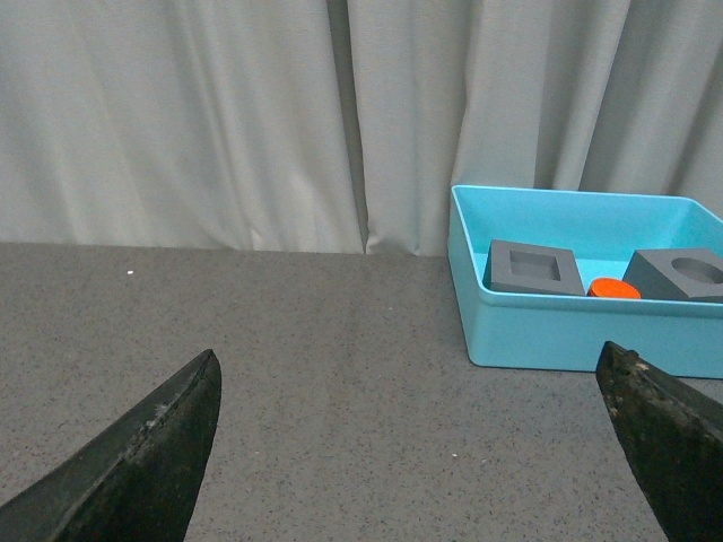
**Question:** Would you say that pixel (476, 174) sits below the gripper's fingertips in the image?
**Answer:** No.

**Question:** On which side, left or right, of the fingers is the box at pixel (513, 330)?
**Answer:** Right.

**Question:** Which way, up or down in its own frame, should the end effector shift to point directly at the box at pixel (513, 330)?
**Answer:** Down.

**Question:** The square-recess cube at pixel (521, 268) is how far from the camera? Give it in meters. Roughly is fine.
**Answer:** 0.49 meters.

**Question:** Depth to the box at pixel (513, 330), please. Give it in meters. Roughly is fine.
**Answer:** 0.43 meters.

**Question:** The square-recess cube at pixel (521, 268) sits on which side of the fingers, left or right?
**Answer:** Right.

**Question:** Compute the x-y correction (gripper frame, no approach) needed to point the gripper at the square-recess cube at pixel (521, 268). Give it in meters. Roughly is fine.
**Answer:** Right 0.16 meters, down 0.17 meters.

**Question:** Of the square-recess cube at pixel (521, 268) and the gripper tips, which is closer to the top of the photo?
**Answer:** The square-recess cube at pixel (521, 268).

